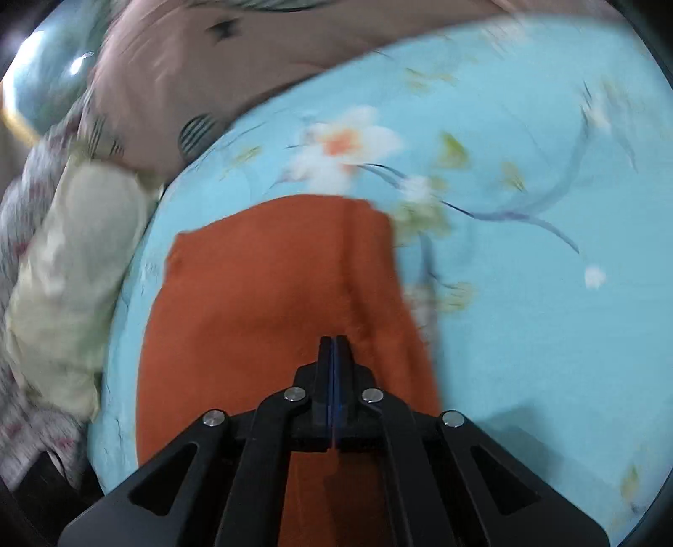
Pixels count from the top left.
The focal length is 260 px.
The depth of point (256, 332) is 13 cm.
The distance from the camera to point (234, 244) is 18 cm.
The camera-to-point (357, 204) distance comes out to 14 cm.
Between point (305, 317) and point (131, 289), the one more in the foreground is point (305, 317).
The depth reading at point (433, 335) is 12 cm.
